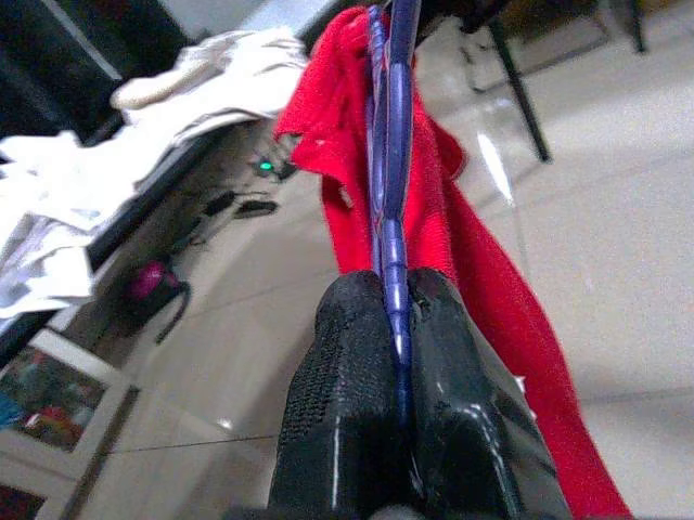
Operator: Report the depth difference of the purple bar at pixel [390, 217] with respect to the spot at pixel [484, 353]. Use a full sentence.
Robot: The extra depth of the purple bar at pixel [390, 217] over the spot at pixel [484, 353] is 2.5 cm.
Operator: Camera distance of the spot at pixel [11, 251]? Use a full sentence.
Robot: Along the camera's viewing axis, the spot at pixel [11, 251] is 48.5 cm out.
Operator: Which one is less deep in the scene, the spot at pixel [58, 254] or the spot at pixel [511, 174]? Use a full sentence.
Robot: Between the spot at pixel [58, 254] and the spot at pixel [511, 174], the one more in the foreground is the spot at pixel [58, 254].
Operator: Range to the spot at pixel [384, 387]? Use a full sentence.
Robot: The depth at the spot at pixel [384, 387] is 6.2 cm.
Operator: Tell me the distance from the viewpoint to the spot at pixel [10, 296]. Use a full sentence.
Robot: The spot at pixel [10, 296] is at a depth of 48.3 cm.
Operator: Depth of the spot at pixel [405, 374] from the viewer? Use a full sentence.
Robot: In this image, the depth of the spot at pixel [405, 374] is roughly 6.7 cm.
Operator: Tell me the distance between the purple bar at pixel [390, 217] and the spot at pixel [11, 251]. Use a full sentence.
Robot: Taking depth into account, the purple bar at pixel [390, 217] and the spot at pixel [11, 251] are 55.1 cm apart.
